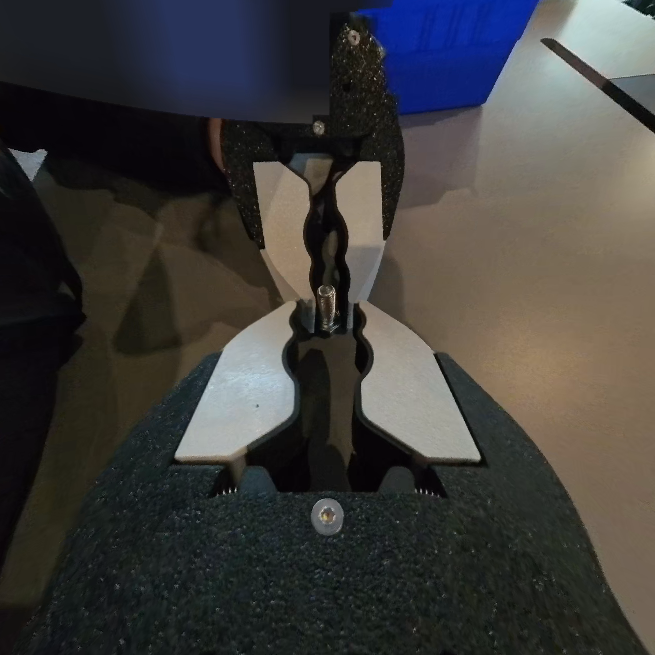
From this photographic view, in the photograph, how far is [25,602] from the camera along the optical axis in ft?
0.391

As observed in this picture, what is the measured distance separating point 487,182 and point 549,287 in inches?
4.40

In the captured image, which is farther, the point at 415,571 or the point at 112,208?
the point at 112,208

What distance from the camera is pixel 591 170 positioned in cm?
24.0

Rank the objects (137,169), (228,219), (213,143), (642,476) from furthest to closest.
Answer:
(137,169)
(228,219)
(213,143)
(642,476)

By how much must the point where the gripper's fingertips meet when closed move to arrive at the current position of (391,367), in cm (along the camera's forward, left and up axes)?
(-5.7, -2.0, -2.3)

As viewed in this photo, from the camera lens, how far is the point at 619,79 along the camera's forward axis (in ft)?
1.008

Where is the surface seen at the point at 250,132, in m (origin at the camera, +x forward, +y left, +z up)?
(0.132, 0.037, 0.093)

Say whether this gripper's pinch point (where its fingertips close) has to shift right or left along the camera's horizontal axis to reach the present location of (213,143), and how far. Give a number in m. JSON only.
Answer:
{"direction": "left", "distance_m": 0.077}

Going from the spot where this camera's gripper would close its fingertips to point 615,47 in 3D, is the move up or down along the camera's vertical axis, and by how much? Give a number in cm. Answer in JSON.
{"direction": "up", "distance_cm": 34.1}

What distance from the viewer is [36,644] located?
0.038 m

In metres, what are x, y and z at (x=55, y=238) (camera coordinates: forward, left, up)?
(0.181, 0.179, 0.058)

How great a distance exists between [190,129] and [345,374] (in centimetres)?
20.4

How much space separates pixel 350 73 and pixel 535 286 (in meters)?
0.169

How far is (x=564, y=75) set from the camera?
317mm

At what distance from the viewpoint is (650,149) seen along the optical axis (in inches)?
9.87

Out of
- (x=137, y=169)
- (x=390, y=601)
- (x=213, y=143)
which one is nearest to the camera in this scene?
(x=390, y=601)

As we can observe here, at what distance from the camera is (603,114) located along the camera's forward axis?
27.9 cm

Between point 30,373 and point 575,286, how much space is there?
0.330 meters

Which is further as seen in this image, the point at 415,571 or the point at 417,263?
the point at 417,263

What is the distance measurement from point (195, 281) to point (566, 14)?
0.640 metres

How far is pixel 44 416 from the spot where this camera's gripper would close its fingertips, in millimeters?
167

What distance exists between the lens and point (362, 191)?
148 mm

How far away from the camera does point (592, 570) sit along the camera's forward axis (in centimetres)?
4.5

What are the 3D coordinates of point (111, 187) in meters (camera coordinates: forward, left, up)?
(0.248, 0.196, 0.126)

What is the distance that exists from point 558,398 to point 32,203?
1.077 feet

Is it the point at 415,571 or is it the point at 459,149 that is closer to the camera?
the point at 415,571
